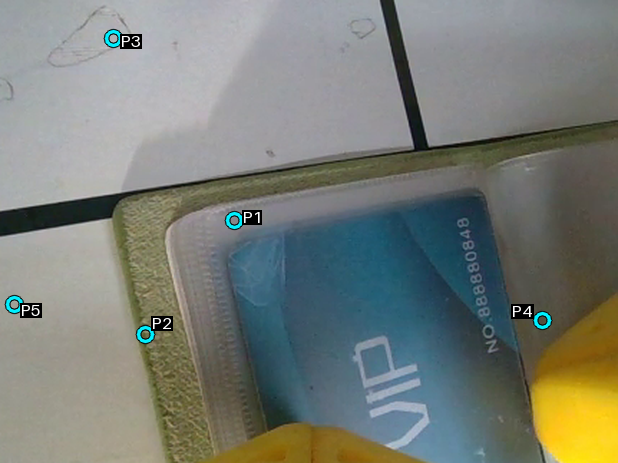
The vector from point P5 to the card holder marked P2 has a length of 2.1 centimeters.
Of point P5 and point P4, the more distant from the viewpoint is point P4.
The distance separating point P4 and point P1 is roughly 7.4 centimeters.
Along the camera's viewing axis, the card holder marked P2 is 9.4 centimeters out.
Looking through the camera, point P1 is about 9.9 centimeters away.
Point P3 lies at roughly 10.0 centimeters from the camera.
